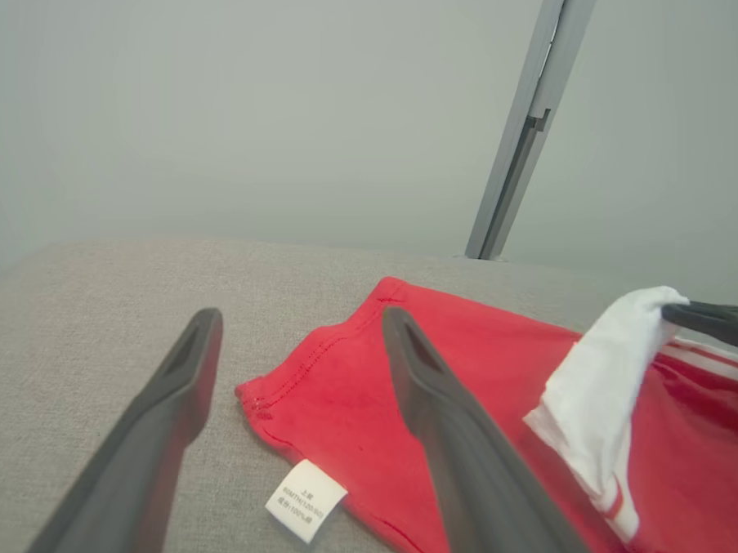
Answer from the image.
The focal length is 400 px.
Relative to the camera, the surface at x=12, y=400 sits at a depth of 197 millimeters.
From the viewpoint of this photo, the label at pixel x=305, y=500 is 172 millimeters away.
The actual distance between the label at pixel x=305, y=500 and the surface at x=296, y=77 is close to 597 millimeters.
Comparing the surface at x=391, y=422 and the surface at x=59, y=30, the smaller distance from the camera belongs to the surface at x=391, y=422.
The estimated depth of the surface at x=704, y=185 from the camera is 751 millimeters.
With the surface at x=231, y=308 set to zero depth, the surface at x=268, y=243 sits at 132 millimeters.
